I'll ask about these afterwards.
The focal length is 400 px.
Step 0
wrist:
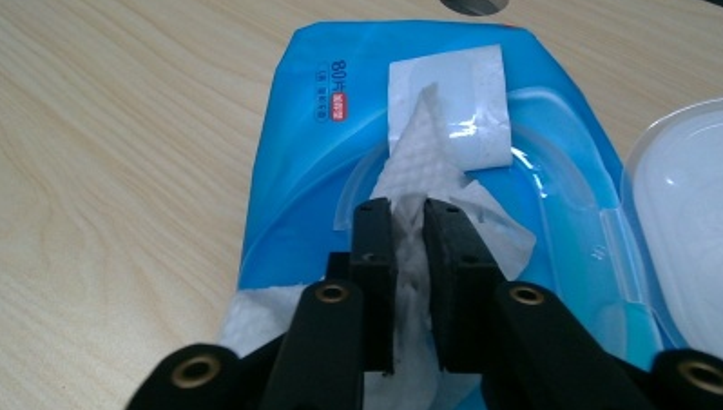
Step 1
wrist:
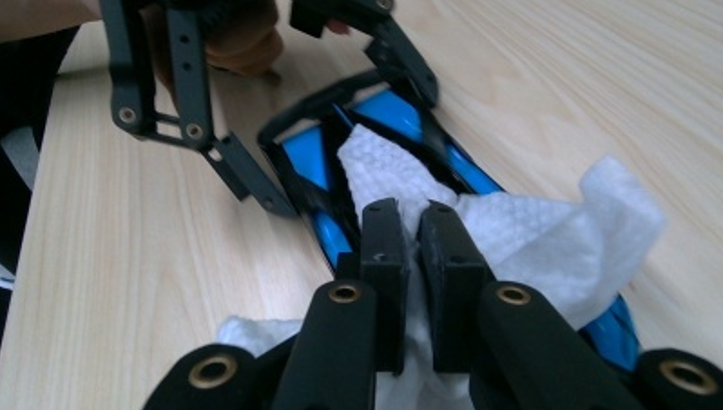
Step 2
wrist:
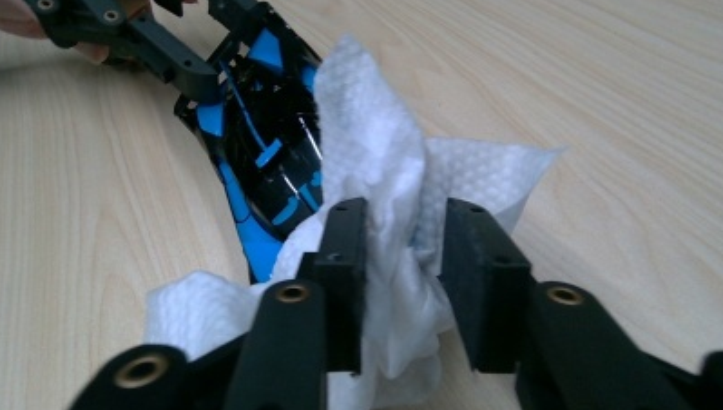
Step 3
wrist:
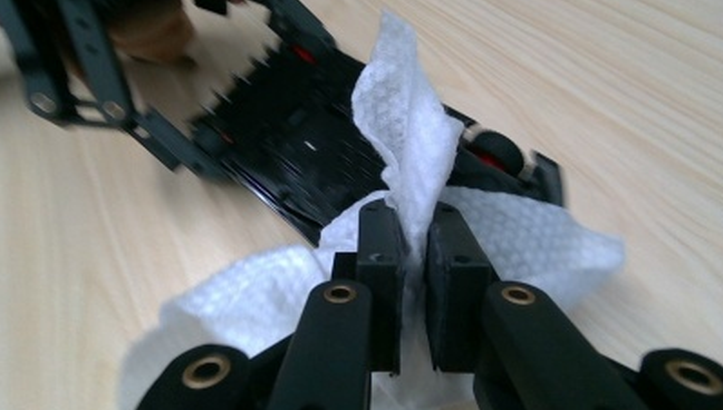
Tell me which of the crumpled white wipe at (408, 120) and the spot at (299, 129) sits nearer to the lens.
the crumpled white wipe at (408, 120)

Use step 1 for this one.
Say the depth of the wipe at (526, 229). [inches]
3.9 in

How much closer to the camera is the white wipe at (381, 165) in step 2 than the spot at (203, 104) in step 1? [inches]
1.8 in

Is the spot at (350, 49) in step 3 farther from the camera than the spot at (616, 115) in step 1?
yes

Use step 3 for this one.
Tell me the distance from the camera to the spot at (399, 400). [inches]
3.4 in

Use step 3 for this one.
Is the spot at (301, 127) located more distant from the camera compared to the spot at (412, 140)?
yes

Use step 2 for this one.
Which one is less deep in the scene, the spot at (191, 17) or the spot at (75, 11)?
the spot at (75, 11)

